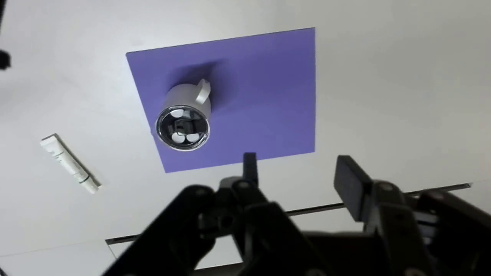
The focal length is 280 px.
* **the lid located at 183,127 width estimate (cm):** 8.2
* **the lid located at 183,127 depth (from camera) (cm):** 45.2
